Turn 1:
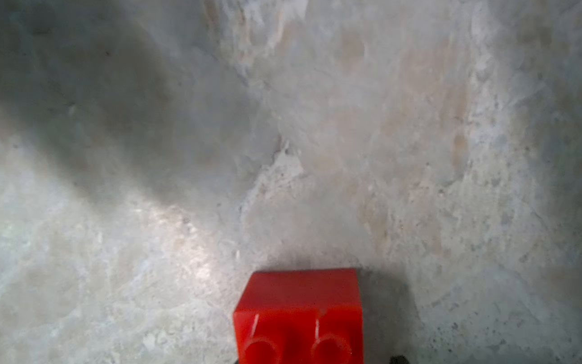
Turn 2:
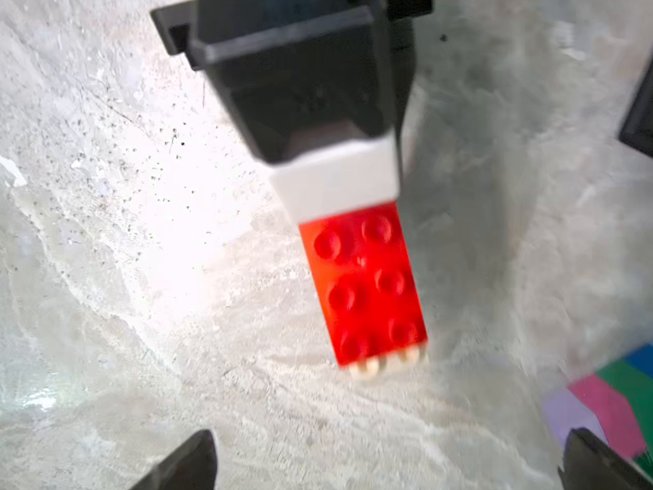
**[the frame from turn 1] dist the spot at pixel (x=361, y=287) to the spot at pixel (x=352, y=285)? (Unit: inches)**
0.5 inches.

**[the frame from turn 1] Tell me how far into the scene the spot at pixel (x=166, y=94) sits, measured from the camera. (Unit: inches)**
3.5 inches.

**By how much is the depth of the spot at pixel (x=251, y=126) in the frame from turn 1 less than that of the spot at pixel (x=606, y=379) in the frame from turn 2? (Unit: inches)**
4.1 inches.

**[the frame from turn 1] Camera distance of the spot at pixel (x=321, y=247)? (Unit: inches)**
3.5 inches.

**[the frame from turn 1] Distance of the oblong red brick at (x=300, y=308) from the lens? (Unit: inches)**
2.8 inches.

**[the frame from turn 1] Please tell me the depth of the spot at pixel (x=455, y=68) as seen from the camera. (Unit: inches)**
3.1 inches.

